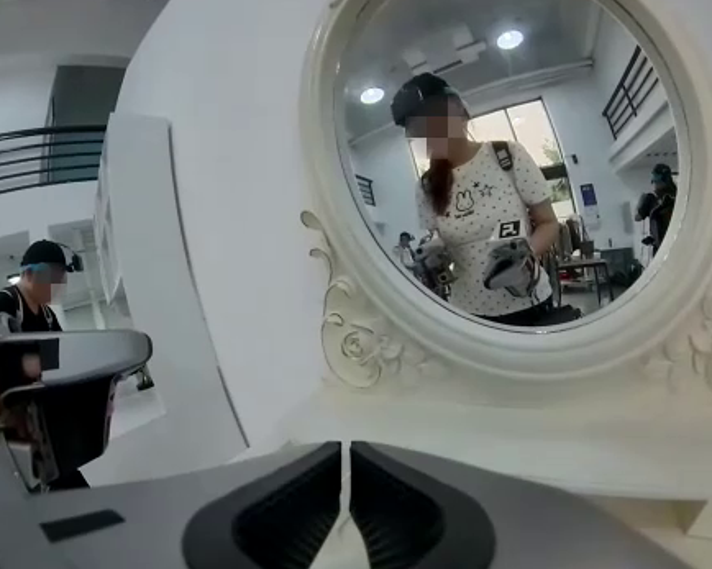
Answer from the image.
Range to the point at (155, 158)? roughly 75.6 centimetres
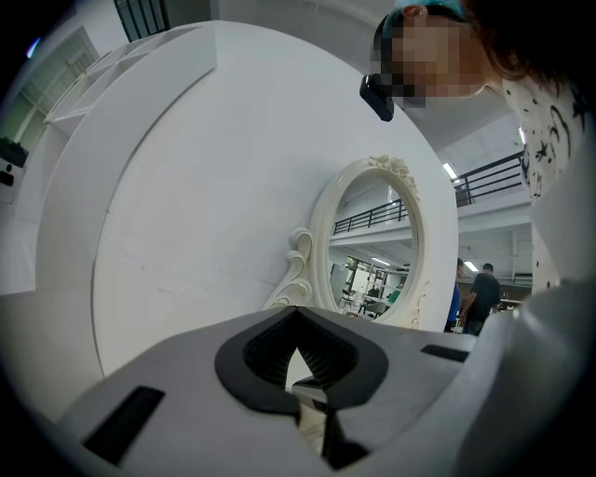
Range to the point at (402, 209)? roughly 52.3 centimetres
